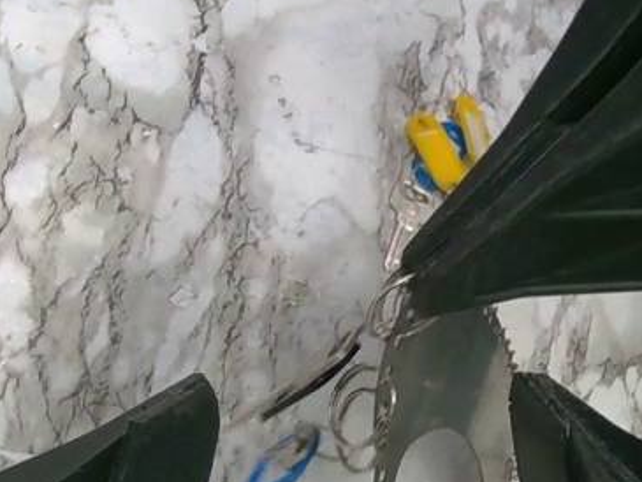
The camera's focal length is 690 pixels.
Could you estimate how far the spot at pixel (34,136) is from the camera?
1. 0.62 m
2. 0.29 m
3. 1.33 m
2
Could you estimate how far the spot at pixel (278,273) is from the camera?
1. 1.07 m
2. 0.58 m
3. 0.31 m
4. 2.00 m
3
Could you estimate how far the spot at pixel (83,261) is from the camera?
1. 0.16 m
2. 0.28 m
2
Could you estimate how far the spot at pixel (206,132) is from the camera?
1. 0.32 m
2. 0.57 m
1
